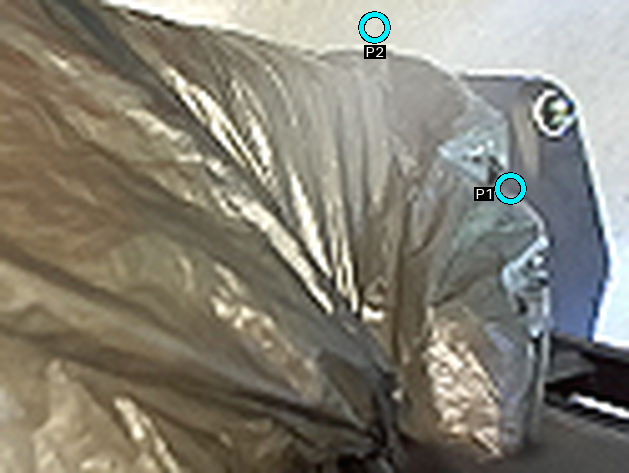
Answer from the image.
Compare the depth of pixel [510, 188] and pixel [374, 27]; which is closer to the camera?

pixel [510, 188]

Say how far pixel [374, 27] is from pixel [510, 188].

47.0 cm

